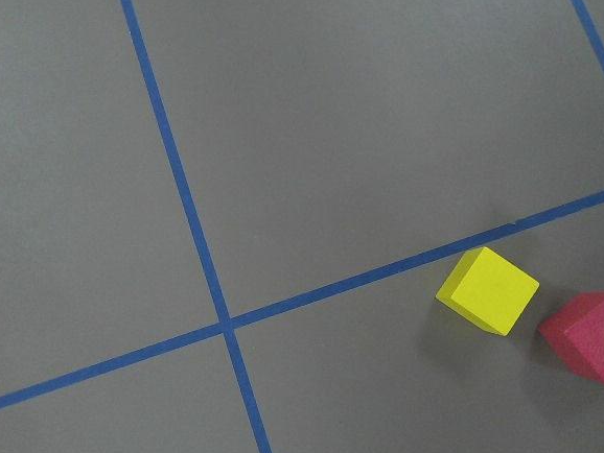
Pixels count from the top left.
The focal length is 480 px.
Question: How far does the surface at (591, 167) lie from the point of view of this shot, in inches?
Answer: 17.3 inches.

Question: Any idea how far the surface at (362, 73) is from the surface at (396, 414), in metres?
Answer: 0.310 metres.

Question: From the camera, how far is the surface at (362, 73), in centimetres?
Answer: 45.8 centimetres.

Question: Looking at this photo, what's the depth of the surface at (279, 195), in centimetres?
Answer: 44.6 centimetres.

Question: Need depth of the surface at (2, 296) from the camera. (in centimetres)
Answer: 44.1 centimetres.

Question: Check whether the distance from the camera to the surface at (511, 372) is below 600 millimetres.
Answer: Yes.

